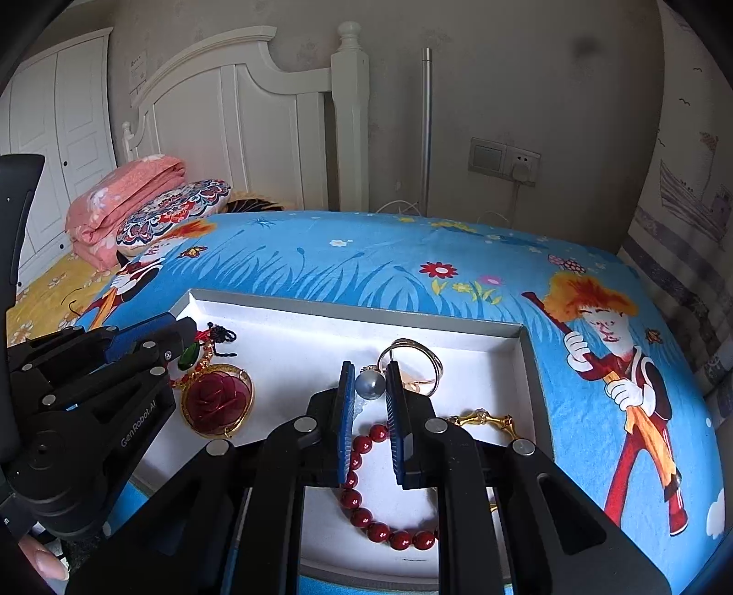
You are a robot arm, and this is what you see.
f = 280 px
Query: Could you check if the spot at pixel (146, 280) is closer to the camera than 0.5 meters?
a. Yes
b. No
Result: a
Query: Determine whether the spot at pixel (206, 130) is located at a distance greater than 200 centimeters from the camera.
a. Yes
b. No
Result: b
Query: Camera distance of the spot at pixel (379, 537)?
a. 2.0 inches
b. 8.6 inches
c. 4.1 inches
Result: c
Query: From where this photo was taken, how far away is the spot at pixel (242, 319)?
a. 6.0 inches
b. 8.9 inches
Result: b
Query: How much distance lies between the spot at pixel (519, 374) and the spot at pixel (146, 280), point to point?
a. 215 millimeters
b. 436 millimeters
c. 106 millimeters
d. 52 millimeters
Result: b
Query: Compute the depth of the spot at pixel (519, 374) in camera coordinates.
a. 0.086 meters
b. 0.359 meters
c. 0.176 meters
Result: c
